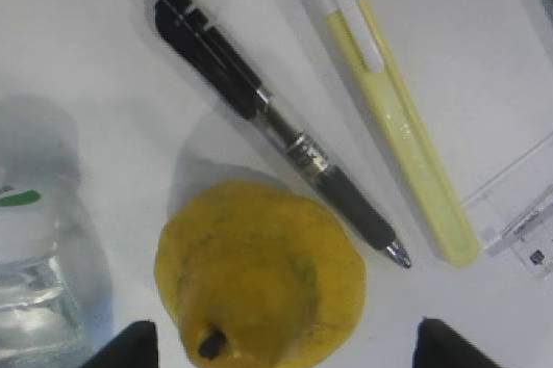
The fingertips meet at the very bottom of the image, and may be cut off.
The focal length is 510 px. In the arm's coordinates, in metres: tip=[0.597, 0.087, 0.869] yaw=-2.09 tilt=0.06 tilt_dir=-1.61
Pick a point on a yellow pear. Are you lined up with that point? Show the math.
Yellow pear: pixel (257, 282)
Going straight down, the gripper lands at: (284, 324)
Offset right in the picture ≈ -0.006 m
Offset up in the picture ≈ 0.009 m
Picture right, in the arm's axes = (cos(yaw), sin(yaw)) = (cos(-2.09), sin(-2.09)) = (-0.496, -0.868)
Picture up, in the arm's axes = (-sin(yaw), cos(yaw)) = (0.868, -0.496)
Move = offset right × picture right + offset up × picture up = -0.006 × (-0.496, -0.868) + 0.009 × (0.868, -0.496) = (0.011, 0.001) m
Target = tip + move = (0.597, 0.087) + (0.011, 0.001) = (0.608, 0.088) m
Length of the move = √(0.011² + 0.001²) = 0.011 m
Lined up (within 0.02 m)? 0.011 < 0.02, so yes
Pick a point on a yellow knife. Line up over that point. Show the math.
Yellow knife: pixel (402, 135)
Going straight down, the gripper lands at: (284, 324)
Offset right in the picture ≈ 0.048 m
Offset up in the picture ≈ 0.037 m
Picture right, in the arm's axes = (cos(yaw), sin(yaw)) = (cos(-2.09), sin(-2.09)) = (-0.496, -0.868)
Picture up, in the arm's axes = (-sin(yaw), cos(yaw)) = (0.868, -0.496)
Move = offset right × picture right + offset up × picture up = 0.048 × (-0.496, -0.868) + 0.037 × (0.868, -0.496) = (0.008, -0.060) m
Target = tip + move = (0.597, 0.087) + (0.008, -0.060) = (0.605, 0.027) m
Length of the move = √(0.008² + (-0.060)²) = 0.061 m
Already lined up (within 0.02 m)? 0.061 ≥ 0.02, so no
